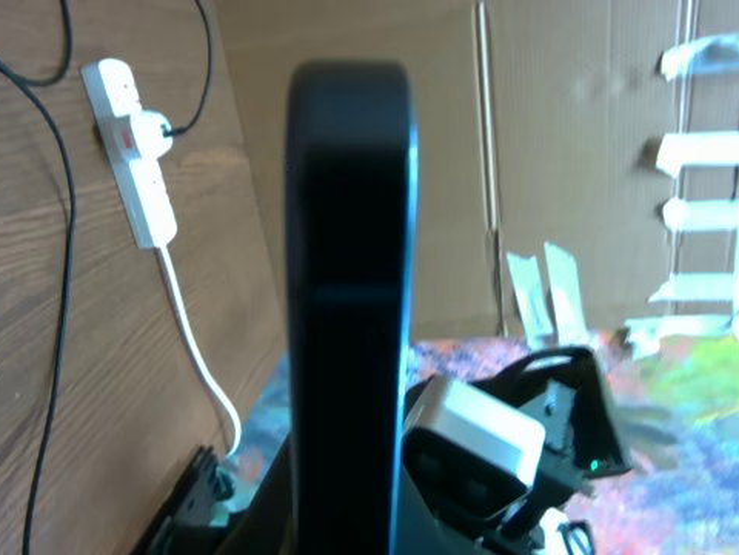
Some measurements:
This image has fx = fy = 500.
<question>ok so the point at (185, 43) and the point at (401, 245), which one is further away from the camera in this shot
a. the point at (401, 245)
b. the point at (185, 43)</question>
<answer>b</answer>
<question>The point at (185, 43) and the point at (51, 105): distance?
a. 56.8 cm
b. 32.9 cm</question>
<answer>b</answer>
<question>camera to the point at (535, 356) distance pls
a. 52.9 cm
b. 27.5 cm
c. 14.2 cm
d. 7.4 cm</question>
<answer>b</answer>
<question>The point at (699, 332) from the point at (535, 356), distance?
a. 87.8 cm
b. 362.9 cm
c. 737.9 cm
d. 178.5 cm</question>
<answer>a</answer>
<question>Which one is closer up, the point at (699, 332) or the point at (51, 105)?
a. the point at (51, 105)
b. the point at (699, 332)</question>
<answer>a</answer>
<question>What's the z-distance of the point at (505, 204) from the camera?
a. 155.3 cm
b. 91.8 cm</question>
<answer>b</answer>
